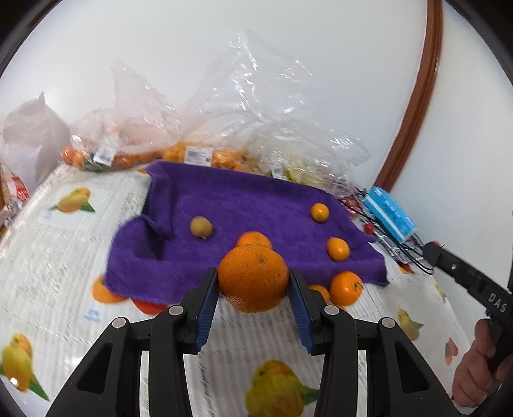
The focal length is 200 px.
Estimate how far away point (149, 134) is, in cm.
25.0
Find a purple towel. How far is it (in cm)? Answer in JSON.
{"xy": [230, 201], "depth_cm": 31.4}
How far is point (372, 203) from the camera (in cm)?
44.1
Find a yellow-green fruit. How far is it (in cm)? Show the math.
Position in the image: (201, 227)
Edges: (192, 219), (210, 237)
Size in the image = √((210 - 192)² + (237 - 219)²) = 25 px
Physical size ≈ 3.0 cm
Distance = focal length × physical size / size in the image = 200 × 3.0 / 25 = 24.0 cm
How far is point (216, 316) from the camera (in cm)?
16.7
